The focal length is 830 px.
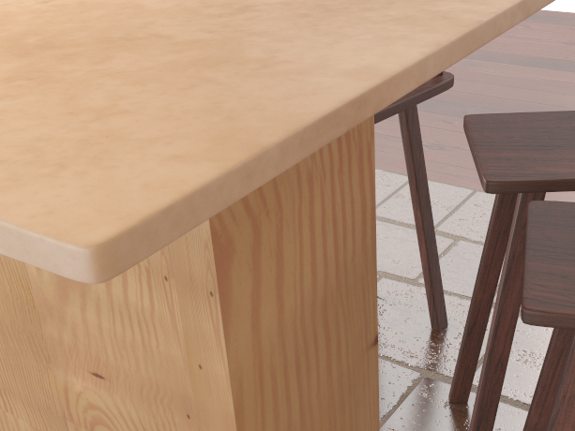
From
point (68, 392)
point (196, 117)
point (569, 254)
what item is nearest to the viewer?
point (196, 117)

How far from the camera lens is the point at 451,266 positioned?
3.05 metres

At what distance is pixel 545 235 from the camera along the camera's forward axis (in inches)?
58.1

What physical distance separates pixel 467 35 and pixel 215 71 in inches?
14.8

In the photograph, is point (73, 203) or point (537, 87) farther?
point (537, 87)

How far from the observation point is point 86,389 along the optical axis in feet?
6.07

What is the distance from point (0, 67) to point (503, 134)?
115 centimetres

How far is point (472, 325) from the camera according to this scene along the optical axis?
7.28 feet

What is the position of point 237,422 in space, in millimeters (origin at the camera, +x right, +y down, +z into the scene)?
(-95, 396, 1574)

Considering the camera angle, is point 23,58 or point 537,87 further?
point 537,87

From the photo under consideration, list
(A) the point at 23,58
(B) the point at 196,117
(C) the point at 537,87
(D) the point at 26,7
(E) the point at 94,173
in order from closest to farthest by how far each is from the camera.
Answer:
(E) the point at 94,173, (B) the point at 196,117, (A) the point at 23,58, (D) the point at 26,7, (C) the point at 537,87

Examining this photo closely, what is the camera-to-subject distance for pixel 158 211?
0.75 m

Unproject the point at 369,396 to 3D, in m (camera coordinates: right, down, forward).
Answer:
(0.20, 0.45, 2.04)

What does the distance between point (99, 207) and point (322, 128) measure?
0.96 ft

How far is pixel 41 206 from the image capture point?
772 millimetres

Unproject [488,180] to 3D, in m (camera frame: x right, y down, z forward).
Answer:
(0.41, -0.07, 1.69)

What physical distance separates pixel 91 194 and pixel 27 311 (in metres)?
1.16

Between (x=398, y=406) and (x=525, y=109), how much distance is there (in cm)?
253

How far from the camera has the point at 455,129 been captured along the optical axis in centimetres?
424

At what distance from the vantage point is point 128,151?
2.89 feet

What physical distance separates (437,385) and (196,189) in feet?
5.97

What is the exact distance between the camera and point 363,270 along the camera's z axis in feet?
6.13

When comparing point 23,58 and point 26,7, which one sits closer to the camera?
point 23,58
